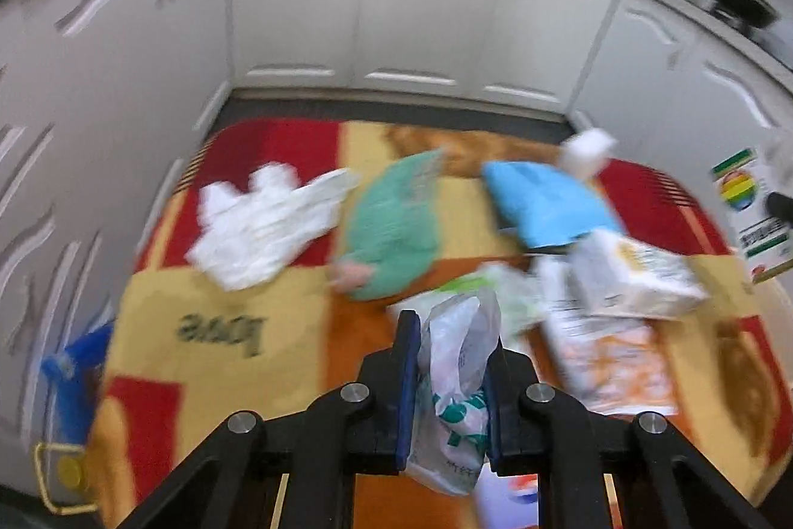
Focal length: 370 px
### Compared with panning left, does panning the camera right carry more or less chance of the blue packet at (541, 203) blocking the middle of the view?
more

### If the robot clears objects from right to left in the image, which does it pick first, the white tissue or the blue packet at (541, 203)?
the blue packet

### To move the white tissue closer to the middle of the picture, which way would it have to go, left or right?
right

### To keep the part of the flat box at (607, 366) in the shot while discarding one half, left or right, which half goes?
left

